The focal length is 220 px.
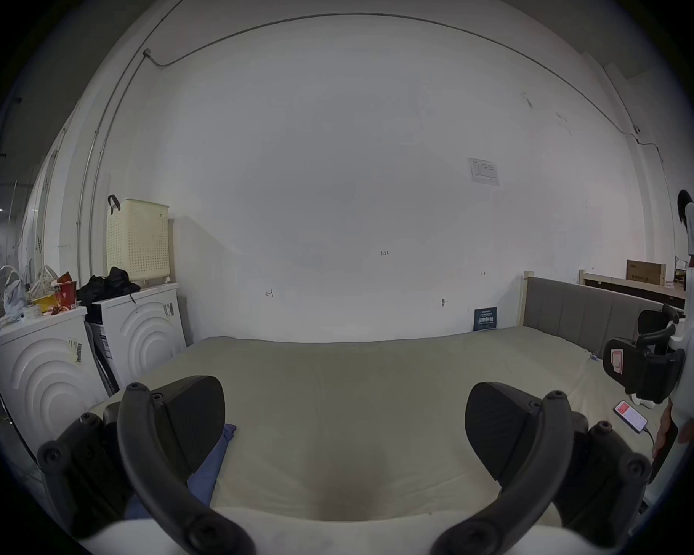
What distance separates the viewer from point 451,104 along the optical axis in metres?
1.01

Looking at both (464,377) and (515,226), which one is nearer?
(464,377)

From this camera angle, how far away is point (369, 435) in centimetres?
45.5

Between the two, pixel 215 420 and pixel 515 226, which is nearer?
pixel 215 420

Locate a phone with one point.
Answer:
(630, 416)

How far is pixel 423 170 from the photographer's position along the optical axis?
1.07 m

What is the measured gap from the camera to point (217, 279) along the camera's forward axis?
3.771 feet

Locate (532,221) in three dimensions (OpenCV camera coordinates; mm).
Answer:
(1266, -388, 1089)

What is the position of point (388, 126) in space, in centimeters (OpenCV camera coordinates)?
(24.0, -87.9, 104.5)

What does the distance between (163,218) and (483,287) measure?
6.589 feet

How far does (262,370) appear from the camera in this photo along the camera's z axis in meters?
0.80

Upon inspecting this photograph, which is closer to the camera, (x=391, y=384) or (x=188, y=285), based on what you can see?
(x=391, y=384)

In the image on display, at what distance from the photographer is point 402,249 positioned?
3.676 ft

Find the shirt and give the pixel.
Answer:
(210,466)

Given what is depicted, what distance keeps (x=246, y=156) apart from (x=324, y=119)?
19.97 inches

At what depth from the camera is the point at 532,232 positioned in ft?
3.60

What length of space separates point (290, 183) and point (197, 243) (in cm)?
69.5

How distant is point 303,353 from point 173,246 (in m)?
1.12

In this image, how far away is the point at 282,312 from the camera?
1159 millimetres
